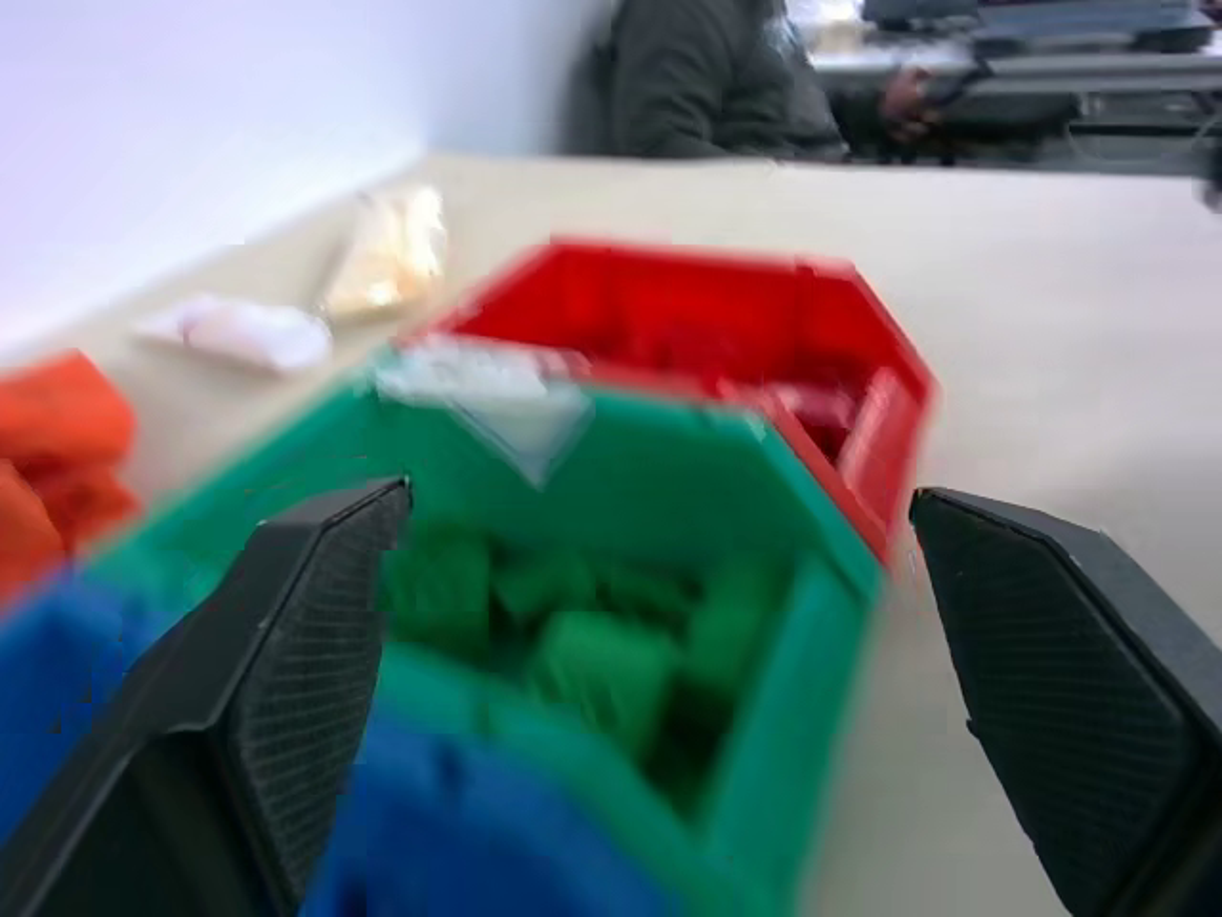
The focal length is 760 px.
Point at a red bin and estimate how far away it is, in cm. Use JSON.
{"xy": [787, 339], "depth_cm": 32.6}
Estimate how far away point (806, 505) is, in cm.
21.3
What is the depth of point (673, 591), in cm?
24.0
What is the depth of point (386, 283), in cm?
49.6
